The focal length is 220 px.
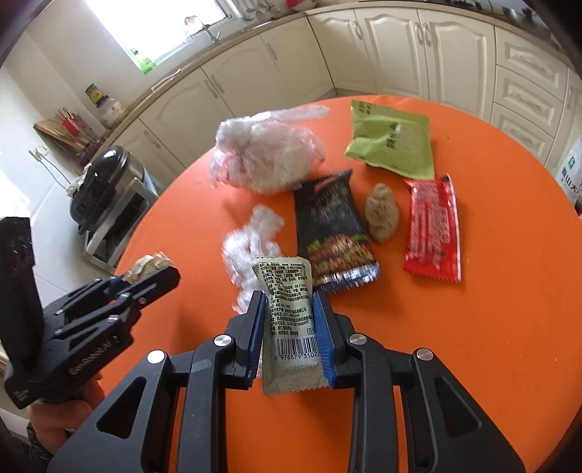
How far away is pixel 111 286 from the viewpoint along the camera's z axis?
149 mm

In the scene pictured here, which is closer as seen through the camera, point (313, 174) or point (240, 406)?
point (240, 406)

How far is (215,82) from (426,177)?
1305mm

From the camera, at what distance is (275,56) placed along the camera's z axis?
1.086 metres

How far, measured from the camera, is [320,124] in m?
0.229

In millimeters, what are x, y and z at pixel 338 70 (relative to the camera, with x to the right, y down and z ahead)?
(391, -1263, 1292)

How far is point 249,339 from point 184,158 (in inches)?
52.87

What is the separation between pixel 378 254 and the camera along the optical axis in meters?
0.136

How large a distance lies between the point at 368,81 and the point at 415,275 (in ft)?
5.355

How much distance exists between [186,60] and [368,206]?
1.861 metres

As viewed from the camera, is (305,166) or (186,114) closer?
(305,166)

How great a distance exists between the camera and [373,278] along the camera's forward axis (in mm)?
123

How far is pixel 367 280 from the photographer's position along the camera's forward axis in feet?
0.408

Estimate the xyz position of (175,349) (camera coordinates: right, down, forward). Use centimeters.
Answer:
(-9.4, 9.4, 15.8)

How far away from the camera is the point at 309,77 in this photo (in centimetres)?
132.0

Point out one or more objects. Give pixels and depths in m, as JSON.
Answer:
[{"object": "tied plastic bag", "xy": [269, 156], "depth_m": 0.164}, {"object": "green pouch", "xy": [393, 142], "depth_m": 0.155}, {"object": "red wrapper", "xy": [433, 229], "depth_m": 0.121}, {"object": "pale green sachet", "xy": [287, 287], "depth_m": 0.114}, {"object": "metal rack", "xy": [125, 210], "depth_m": 0.576}, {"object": "black wrapper", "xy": [333, 229], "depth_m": 0.149}]

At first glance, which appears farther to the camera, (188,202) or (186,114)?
(186,114)

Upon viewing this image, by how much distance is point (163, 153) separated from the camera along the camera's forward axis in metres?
1.071
